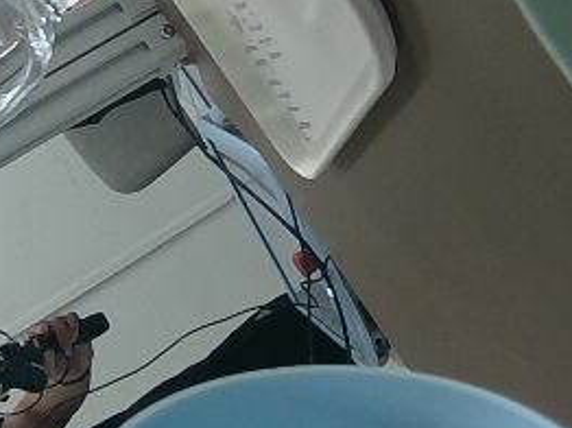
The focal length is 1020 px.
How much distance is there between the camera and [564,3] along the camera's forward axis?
18.6cm

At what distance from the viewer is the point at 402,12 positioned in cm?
37.2

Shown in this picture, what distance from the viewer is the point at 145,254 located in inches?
100.01

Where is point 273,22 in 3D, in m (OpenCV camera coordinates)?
(-0.006, -0.094, 0.496)

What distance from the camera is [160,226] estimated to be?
255.8cm

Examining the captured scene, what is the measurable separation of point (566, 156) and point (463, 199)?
0.10 meters

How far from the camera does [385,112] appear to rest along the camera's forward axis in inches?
17.52

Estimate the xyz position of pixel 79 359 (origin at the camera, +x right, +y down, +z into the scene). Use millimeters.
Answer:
(-302, 212, 1492)

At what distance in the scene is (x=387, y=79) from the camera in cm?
39.3

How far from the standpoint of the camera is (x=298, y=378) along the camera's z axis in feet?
0.64

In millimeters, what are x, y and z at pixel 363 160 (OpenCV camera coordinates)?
(39, -27, 508)

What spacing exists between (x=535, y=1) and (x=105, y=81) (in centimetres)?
50.5

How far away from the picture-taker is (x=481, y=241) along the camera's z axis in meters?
0.43

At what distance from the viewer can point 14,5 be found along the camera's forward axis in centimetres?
45.9
